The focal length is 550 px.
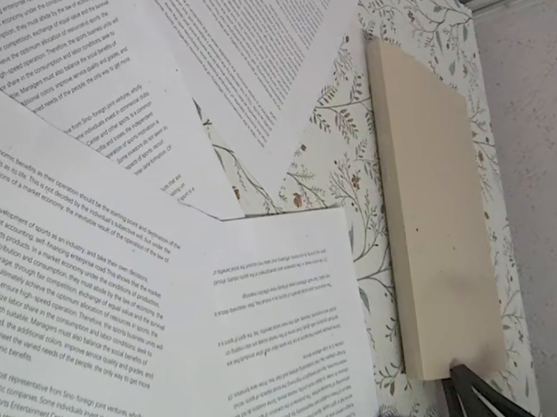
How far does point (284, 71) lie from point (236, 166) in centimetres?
11.4

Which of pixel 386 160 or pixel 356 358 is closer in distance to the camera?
pixel 356 358

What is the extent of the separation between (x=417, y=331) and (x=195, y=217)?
0.273m

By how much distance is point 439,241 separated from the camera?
653 millimetres

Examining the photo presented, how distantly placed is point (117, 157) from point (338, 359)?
0.253m

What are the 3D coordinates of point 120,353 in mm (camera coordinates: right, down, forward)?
(-93, 79, 316)

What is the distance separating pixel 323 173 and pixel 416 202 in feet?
0.450

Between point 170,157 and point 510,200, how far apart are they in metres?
0.659

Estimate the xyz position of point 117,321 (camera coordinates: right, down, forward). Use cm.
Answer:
(-9.5, 6.2, 31.6)

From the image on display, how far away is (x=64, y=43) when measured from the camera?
308 millimetres

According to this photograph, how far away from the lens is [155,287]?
0.342m

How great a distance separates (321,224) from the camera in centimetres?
49.6

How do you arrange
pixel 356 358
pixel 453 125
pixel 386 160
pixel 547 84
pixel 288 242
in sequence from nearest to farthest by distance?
pixel 288 242 < pixel 356 358 < pixel 386 160 < pixel 453 125 < pixel 547 84

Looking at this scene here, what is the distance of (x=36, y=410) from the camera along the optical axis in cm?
27.1

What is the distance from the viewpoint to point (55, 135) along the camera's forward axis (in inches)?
11.58

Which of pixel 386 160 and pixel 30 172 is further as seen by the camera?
pixel 386 160

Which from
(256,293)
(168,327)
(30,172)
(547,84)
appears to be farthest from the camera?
(547,84)

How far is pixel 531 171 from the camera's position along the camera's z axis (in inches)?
35.05

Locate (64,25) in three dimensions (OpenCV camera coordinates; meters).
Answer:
(-0.131, -0.105, 0.308)

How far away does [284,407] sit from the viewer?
16.80 inches

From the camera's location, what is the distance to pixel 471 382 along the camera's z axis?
58.8 centimetres

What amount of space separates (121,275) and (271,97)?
0.214 m

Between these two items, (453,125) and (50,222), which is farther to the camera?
(453,125)
